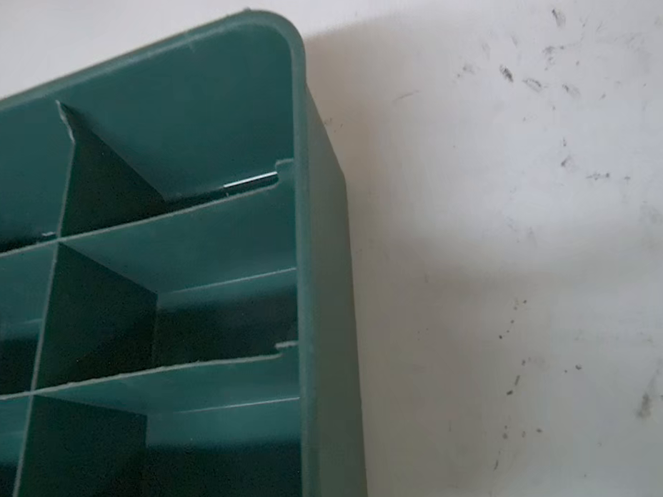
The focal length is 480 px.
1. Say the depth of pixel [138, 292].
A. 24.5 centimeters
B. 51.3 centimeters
A
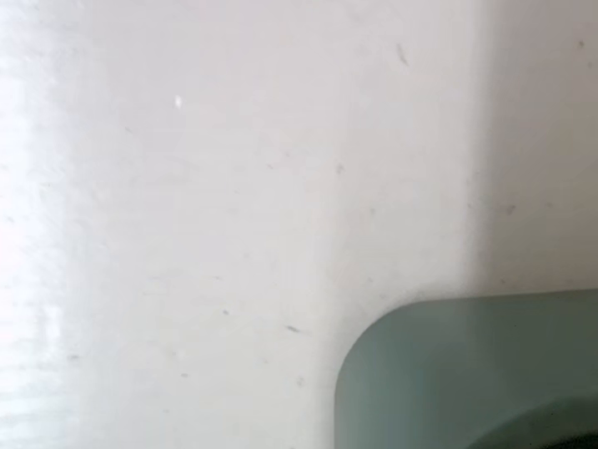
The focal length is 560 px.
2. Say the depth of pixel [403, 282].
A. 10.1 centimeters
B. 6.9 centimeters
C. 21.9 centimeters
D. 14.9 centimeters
D
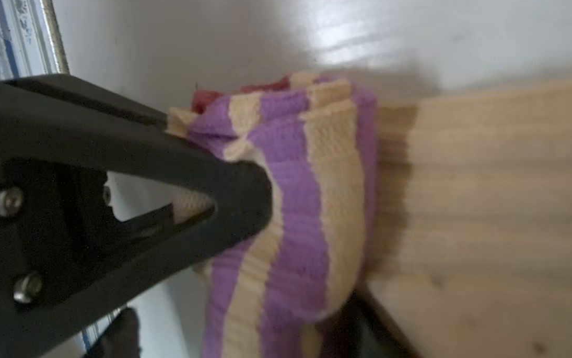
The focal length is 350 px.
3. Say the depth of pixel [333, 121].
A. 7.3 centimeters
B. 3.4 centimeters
A
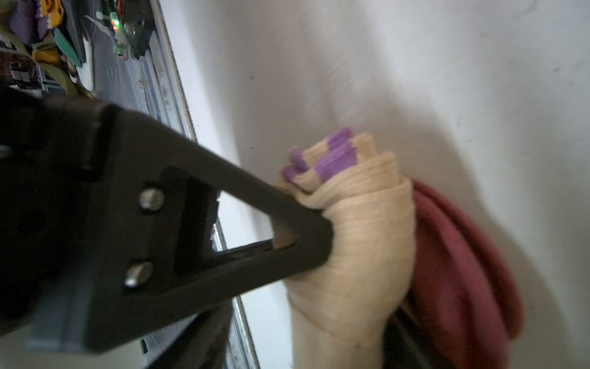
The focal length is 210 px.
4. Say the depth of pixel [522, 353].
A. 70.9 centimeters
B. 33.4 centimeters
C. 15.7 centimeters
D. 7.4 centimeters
D
